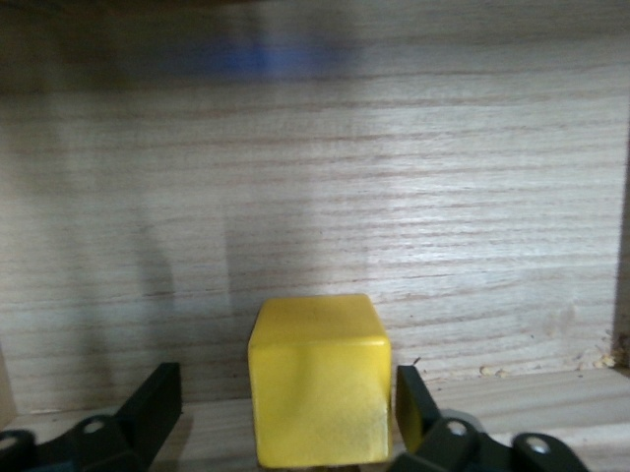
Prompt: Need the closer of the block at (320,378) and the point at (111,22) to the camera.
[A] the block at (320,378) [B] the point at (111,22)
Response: A

